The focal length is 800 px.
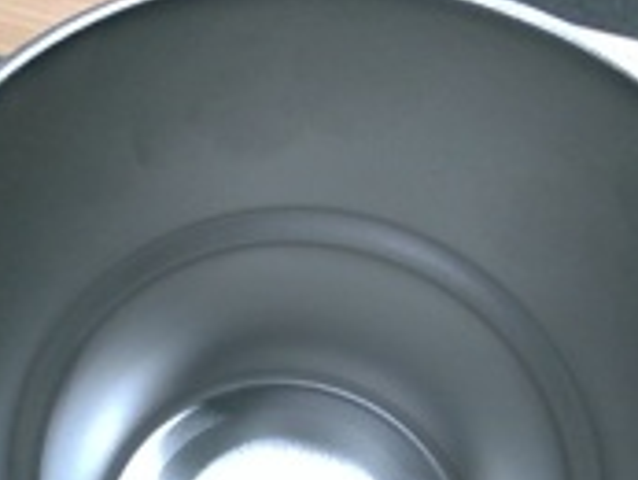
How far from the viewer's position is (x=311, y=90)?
3.19 inches

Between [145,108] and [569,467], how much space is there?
56mm

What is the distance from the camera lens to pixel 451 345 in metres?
0.096

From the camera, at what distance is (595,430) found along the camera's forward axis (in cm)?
8.2

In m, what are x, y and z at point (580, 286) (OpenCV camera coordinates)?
(0.026, 0.005, 0.082)

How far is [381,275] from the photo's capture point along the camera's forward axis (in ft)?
0.313

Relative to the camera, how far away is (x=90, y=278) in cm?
8.3

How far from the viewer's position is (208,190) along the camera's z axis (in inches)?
3.40

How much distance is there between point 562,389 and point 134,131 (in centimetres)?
5.1

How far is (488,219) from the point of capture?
0.086m

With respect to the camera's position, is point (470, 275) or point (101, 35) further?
point (470, 275)

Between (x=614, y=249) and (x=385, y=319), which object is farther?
(x=385, y=319)

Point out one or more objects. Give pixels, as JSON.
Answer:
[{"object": "shiny round stainless-steel cup", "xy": [344, 352]}]

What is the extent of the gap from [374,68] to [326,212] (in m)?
0.018

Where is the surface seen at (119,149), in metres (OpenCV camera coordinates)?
(-0.020, -0.009, 0.077)

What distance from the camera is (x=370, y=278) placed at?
9.6 cm

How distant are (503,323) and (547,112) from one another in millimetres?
25
